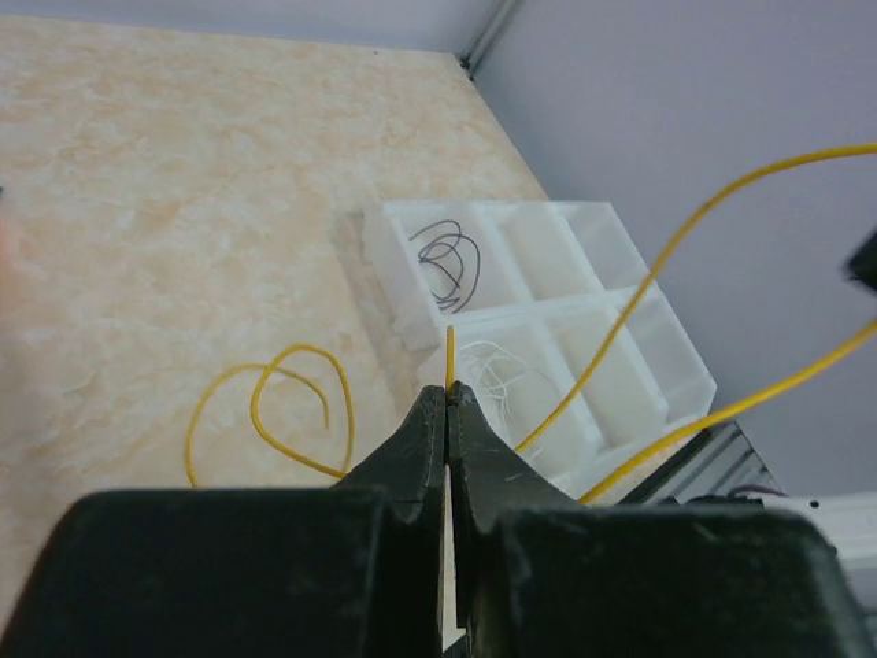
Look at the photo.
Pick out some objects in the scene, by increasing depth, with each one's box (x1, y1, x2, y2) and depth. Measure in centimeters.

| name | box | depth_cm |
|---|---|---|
| white compartment organizer box | [363, 202, 715, 496] | 57.0 |
| white cable | [460, 340, 558, 439] | 58.4 |
| black cable | [410, 219, 481, 314] | 63.6 |

